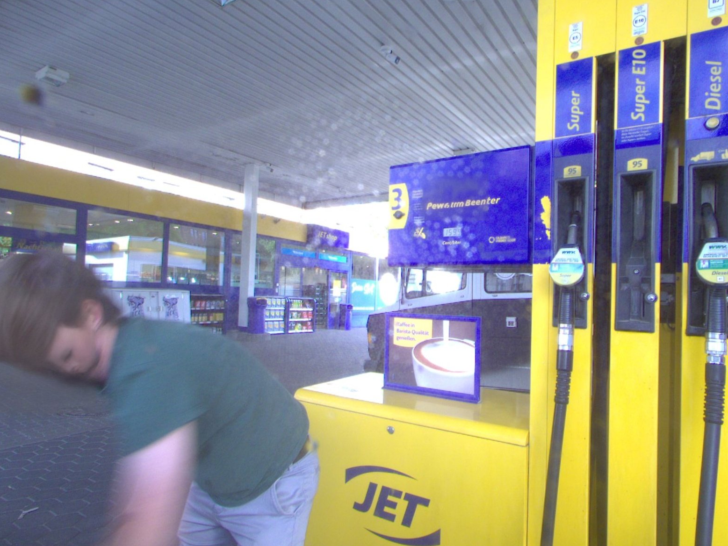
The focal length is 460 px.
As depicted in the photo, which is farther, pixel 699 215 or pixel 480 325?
pixel 480 325

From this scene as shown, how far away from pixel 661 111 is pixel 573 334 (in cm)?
404

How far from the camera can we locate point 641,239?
119 centimetres

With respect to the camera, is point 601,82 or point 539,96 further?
point 601,82

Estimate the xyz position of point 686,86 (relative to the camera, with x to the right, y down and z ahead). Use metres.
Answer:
(0.75, -0.41, 1.02)

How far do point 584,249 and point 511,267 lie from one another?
251 millimetres

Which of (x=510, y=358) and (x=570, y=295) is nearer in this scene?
(x=570, y=295)

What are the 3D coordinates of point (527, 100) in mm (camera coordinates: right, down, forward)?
(432, -424, 1166)

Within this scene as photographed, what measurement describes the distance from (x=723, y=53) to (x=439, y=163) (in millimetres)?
708

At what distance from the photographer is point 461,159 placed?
134 centimetres

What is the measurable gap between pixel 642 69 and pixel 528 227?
1.65 ft

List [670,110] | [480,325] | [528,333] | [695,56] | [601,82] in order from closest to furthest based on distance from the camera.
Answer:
[695,56] < [670,110] < [601,82] < [528,333] < [480,325]

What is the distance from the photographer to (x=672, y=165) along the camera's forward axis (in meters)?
1.21

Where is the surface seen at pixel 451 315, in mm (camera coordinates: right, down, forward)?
(1160, 510, 5694)

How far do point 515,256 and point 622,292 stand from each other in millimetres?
279

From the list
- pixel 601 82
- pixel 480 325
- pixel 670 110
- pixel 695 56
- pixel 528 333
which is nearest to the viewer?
pixel 695 56

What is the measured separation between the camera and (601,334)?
4647mm

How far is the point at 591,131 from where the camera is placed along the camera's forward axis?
1.31m

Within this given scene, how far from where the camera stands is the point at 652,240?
1157 millimetres

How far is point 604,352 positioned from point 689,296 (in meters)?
4.01

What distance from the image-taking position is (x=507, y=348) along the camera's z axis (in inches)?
207

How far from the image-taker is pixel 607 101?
3.55 feet

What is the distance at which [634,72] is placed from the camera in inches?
41.9
